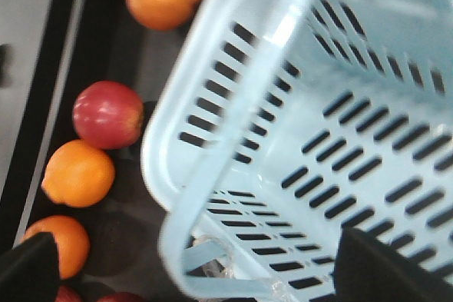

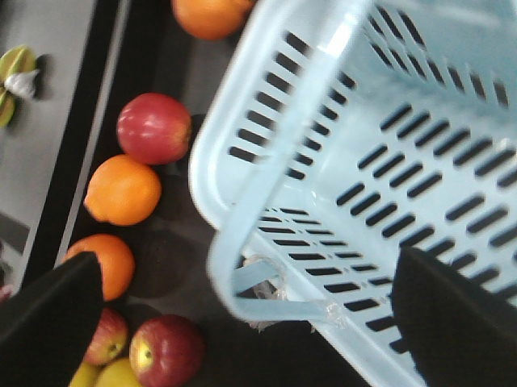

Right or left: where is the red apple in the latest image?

left

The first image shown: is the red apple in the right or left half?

left

